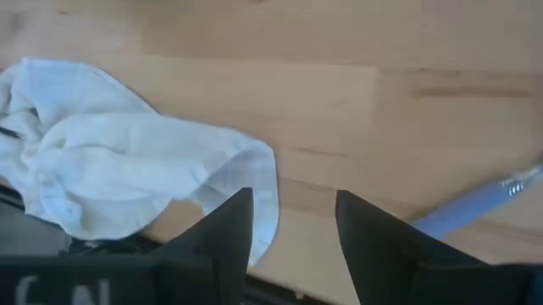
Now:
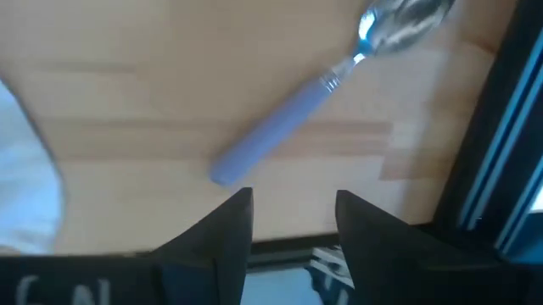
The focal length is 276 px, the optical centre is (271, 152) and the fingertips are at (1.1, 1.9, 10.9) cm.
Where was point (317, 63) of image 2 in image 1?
[502, 167]
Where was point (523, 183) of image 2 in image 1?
out of view
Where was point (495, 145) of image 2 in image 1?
out of view
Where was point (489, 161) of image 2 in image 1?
out of view
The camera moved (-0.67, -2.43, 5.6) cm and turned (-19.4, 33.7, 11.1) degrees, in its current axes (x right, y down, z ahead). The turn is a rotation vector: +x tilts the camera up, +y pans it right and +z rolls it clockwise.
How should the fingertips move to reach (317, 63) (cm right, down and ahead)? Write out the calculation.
In image 1: (502, 167)
Lens distortion: small, but the parallax is too slight for a reliable depth
Depth by eye ≈ 15.9 cm
Right of the camera = (x − centre x) × depth / focal length = (317 − 271) × 15.9 / 276 = 2.6 cm
Down from the camera = (y − centre y) × depth / focal length = (63 − 152) × 15.9 / 276 = -5.1 cm
Offset = (right, down, depth) − fingertips = (2.6, -5.1, 15.9) − (1.1, 1.9, 10.9) = (1.5, -7.0, 5.0) cm
Would the fingertips close on that exact spot? no
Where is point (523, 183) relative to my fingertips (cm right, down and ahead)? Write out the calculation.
In image 1: out of view, so can't triangulate
Depth by eye ≈ 20.5 cm
Right of the camera ≈ 18.9 cm
Down from the camera ≈ 2.3 cm
Offset = (right, down, depth) − fingertips = (18.9, 2.3, 20.5) − (1.1, 1.9, 10.9) = (17.8, 0.4, 9.6) cm
Would the fingertips close on that exact spot? no
